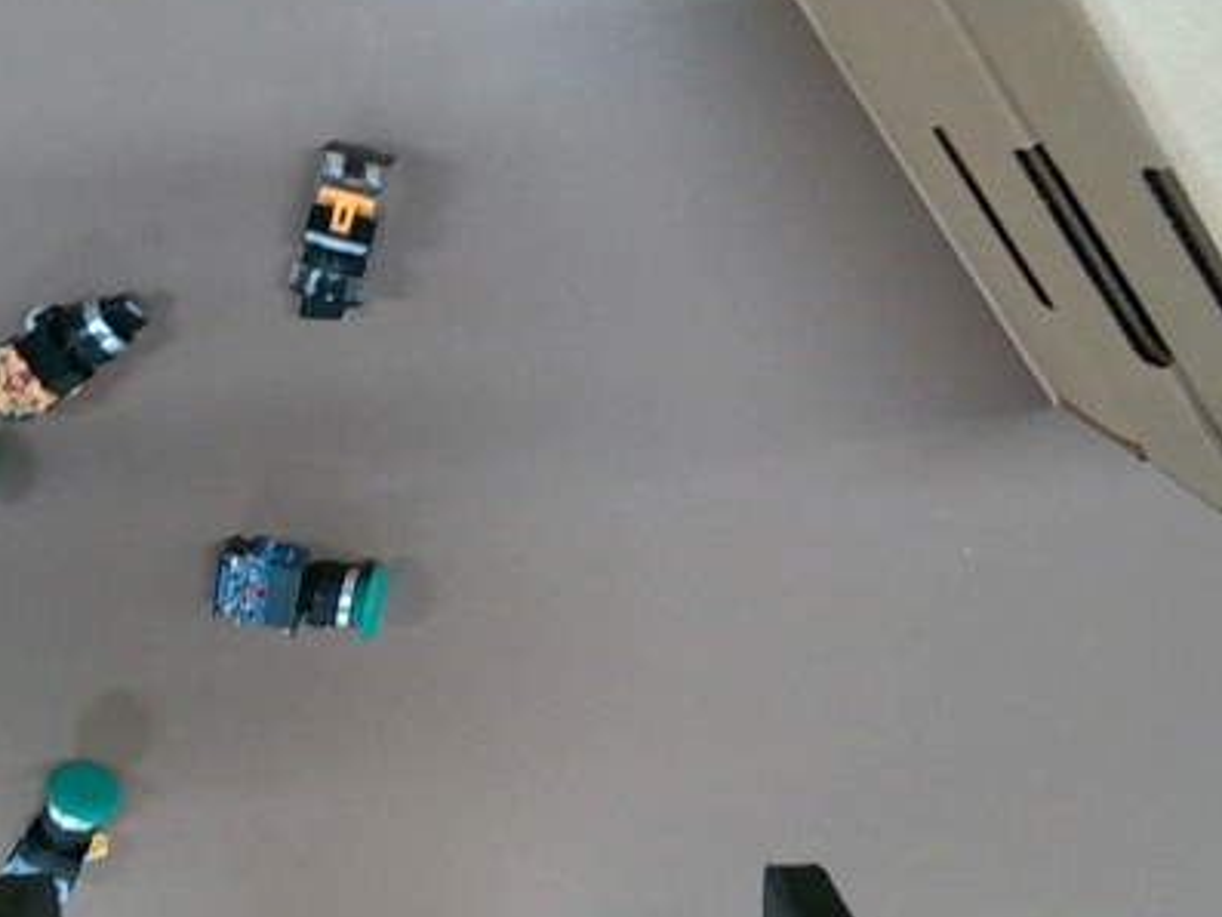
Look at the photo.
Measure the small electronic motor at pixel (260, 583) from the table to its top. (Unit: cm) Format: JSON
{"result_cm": 2.9}
